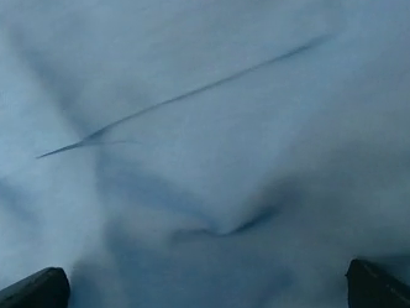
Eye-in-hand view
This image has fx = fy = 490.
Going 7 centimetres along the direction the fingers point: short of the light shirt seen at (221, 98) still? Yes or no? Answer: No.
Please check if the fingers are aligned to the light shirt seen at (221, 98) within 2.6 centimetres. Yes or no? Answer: No.
